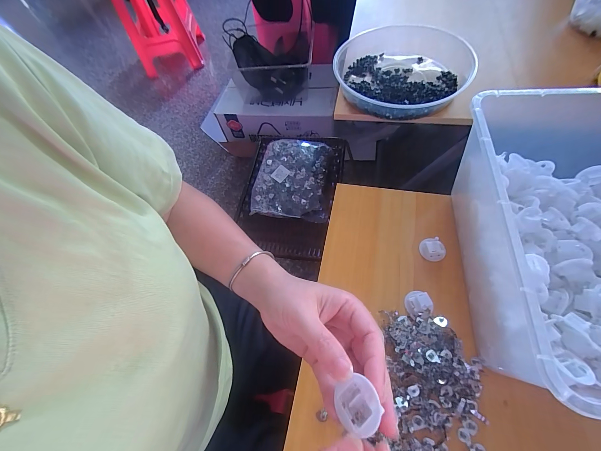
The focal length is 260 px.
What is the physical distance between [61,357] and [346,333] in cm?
19.2

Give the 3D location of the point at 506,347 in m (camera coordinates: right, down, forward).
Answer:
(0.187, 0.111, 0.238)

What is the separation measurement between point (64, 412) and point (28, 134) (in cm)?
17.3

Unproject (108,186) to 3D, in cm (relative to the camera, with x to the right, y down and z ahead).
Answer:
(-15.0, -3.0, 20.6)

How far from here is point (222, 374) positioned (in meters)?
0.336

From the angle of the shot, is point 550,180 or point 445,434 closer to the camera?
point 445,434

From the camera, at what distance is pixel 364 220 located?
390 mm

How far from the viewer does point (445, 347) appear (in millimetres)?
292

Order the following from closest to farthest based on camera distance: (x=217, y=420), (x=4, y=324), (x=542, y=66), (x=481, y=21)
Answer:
(x=4, y=324) → (x=217, y=420) → (x=542, y=66) → (x=481, y=21)

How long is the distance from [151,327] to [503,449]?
1.147ft

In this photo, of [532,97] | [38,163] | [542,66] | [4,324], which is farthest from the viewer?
[542,66]

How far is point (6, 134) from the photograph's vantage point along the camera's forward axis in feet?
0.514

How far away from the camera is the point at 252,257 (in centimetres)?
26.9

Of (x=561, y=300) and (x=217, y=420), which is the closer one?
(x=561, y=300)

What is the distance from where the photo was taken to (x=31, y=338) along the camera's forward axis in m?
0.154

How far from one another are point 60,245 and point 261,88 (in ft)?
3.501

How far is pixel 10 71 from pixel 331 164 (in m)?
0.618

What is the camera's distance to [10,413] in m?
0.142

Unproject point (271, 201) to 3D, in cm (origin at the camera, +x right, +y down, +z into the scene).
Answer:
(-6.8, -5.8, 62.4)

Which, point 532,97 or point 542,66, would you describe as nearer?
point 532,97

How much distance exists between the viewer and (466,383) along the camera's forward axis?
0.276 meters

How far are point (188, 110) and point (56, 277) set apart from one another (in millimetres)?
1757

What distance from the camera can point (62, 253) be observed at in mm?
168
